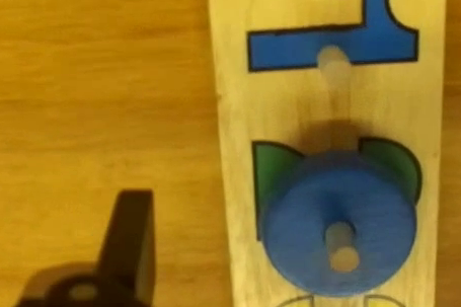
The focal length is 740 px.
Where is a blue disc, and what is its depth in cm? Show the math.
Location: (337, 189)
Edges: (286, 278), (390, 174)
Span in pixels = √((390 - 286)² + (278 - 174)²) = 147 px
True span ≈ 3.6 cm
Distance from the camera = focal length × true span / span in pixels = 740 × 3.6 / 147 = 18.1 cm
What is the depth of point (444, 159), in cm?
19.2
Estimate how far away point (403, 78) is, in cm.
17.4
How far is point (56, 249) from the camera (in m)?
0.206
